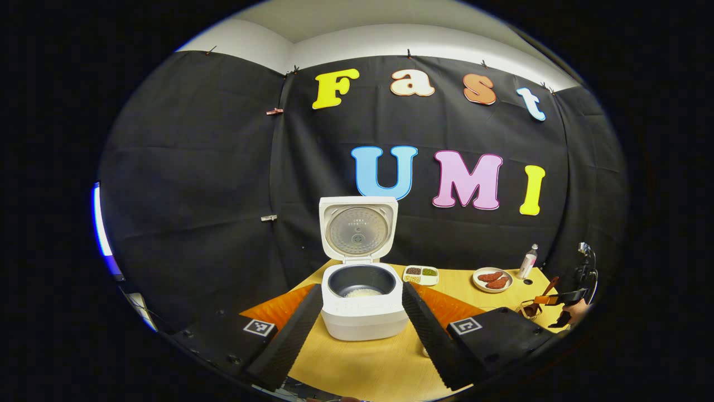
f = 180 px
The photo places the white rice cooker located at (365, 315) at a depth of 302 millimetres.
In the real scene, pixel (401, 258) and the white rice cooker located at (365, 315) are separated by 658 millimetres, point to point.
Depth comparison of pixel (401, 258) and pixel (450, 192): the farther is pixel (401, 258).
From where the picture was taken, pixel (445, 298) is about 102 millimetres away.
Pixel (416, 144) appears at a camera distance of 794 millimetres.
distance from pixel (445, 298) to pixel (467, 114) is roughly 956 millimetres
Measured from the camera, pixel (427, 272) is 732 millimetres away.
